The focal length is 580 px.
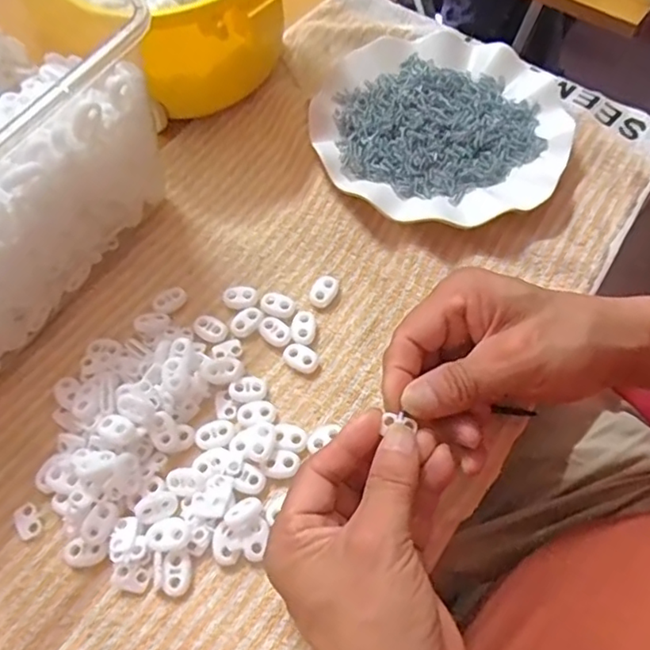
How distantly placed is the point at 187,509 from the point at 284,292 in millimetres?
148

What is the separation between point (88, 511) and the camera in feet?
1.011

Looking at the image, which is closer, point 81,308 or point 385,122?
point 81,308

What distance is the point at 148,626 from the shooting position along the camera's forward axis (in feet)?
0.962

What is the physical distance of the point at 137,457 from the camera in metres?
0.323

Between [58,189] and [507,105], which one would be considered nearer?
[58,189]

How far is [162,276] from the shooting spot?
39.5 centimetres

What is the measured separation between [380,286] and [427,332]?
95mm

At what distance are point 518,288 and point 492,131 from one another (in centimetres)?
18.9

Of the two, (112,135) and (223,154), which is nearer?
(112,135)

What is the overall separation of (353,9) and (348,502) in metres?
0.433

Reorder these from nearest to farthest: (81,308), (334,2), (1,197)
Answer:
(1,197) → (81,308) → (334,2)

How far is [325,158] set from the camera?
40.7 cm

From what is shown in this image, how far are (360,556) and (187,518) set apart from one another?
0.379 feet

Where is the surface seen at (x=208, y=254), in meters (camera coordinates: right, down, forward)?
(-0.080, -0.048, 0.400)

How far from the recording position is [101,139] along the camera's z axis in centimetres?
31.9

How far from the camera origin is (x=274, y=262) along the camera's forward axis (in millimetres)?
394

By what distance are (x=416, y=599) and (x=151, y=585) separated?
0.483ft

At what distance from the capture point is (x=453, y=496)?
318 mm

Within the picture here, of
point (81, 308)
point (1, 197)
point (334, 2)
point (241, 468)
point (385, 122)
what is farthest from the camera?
point (334, 2)

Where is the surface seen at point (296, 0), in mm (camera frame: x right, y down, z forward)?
(-28, -326, 585)

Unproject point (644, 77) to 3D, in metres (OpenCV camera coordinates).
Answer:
(0.733, -0.568, 1.334)

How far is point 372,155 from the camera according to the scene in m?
0.413
